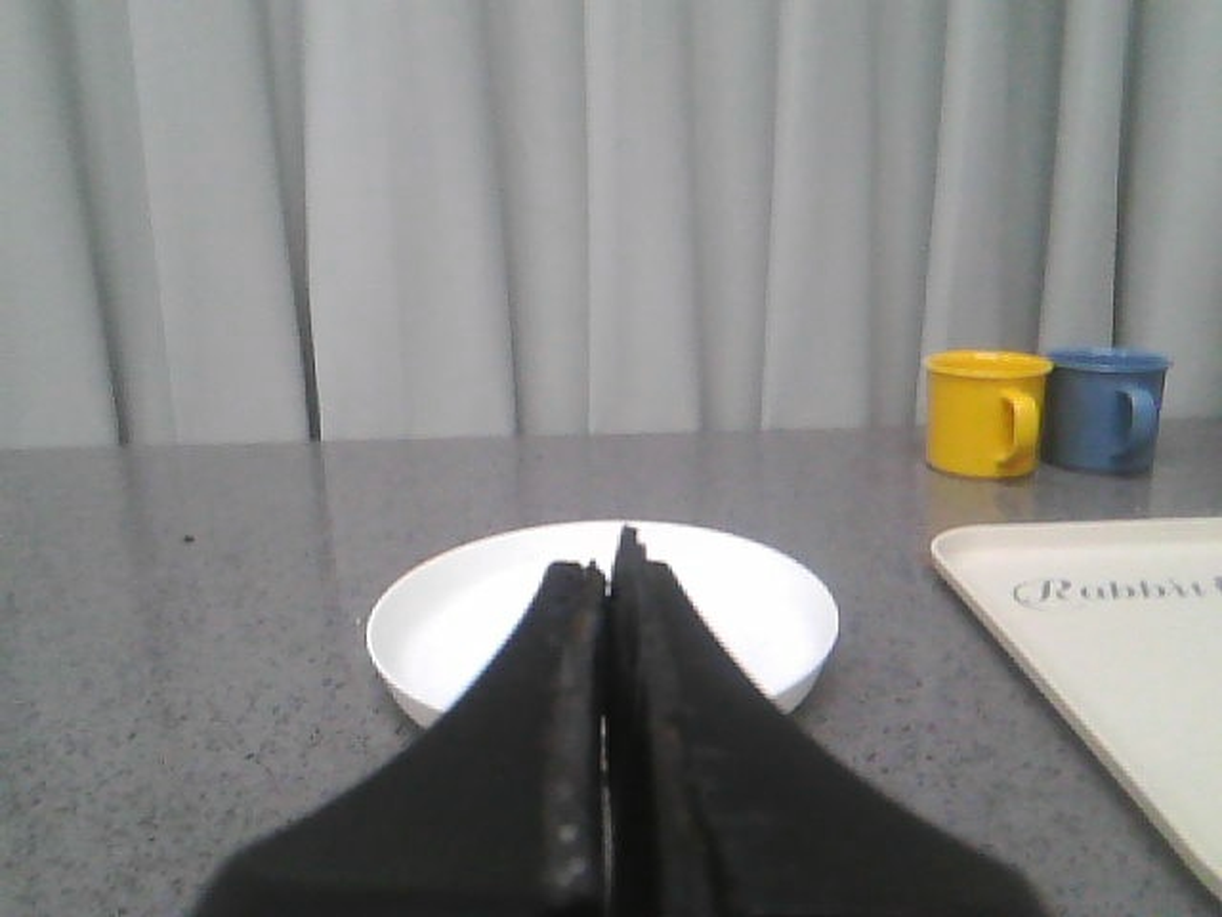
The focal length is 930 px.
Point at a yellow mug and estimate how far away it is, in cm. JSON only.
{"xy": [986, 392], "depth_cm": 57.0}
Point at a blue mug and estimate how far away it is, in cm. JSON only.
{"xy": [1104, 390], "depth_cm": 57.7}
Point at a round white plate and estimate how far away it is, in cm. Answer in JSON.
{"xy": [440, 625], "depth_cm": 39.7}
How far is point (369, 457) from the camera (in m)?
0.69
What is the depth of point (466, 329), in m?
0.70
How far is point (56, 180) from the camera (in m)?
0.67
